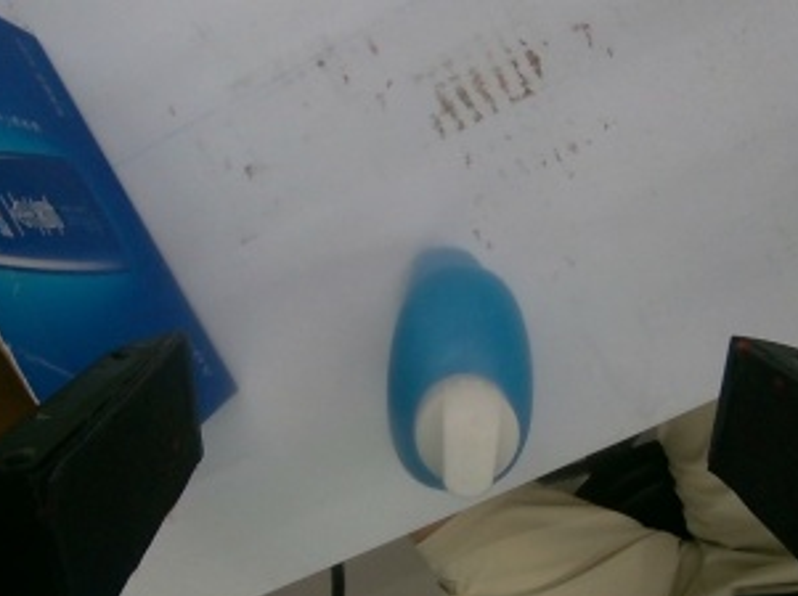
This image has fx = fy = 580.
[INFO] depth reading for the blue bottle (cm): 19.3
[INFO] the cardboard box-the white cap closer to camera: white cap
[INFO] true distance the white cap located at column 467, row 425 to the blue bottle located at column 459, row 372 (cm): 2.4
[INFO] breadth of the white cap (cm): 3.3
